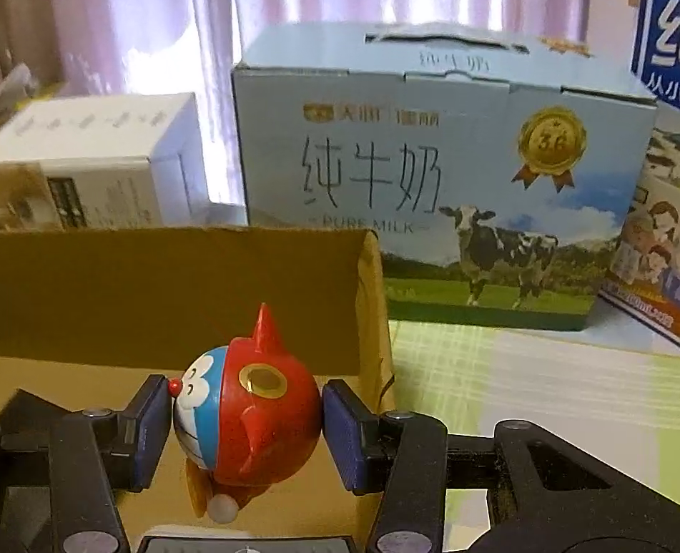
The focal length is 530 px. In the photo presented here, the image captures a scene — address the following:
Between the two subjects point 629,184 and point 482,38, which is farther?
point 482,38

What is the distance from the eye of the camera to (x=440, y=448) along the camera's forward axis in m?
0.088

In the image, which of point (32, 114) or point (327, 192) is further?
point (32, 114)

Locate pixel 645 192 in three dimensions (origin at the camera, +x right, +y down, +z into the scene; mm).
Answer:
(240, -62, 364)

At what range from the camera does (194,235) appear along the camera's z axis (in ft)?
0.964

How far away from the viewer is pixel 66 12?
49.17 inches

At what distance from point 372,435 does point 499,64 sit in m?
0.277

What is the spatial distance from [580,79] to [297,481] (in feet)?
0.994

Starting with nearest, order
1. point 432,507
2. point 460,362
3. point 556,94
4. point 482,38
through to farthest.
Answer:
point 432,507
point 556,94
point 482,38
point 460,362

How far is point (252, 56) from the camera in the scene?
31.3cm

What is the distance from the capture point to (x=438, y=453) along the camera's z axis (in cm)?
8.6

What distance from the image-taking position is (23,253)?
0.299m

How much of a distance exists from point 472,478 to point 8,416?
0.974 ft

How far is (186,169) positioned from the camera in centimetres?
42.2

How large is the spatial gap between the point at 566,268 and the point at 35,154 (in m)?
0.415

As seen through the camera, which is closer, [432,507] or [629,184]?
[432,507]

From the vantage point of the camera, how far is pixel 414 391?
368 mm

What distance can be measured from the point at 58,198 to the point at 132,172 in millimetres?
73

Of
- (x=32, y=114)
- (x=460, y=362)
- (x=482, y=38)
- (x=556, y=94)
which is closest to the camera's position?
(x=556, y=94)

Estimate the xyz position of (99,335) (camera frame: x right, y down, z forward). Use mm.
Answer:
(-167, 43, 347)

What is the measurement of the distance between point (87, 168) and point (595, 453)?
16.33 inches

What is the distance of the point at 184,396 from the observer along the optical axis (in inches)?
4.94

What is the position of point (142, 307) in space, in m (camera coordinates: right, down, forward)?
(-0.126, 0.020, 0.329)
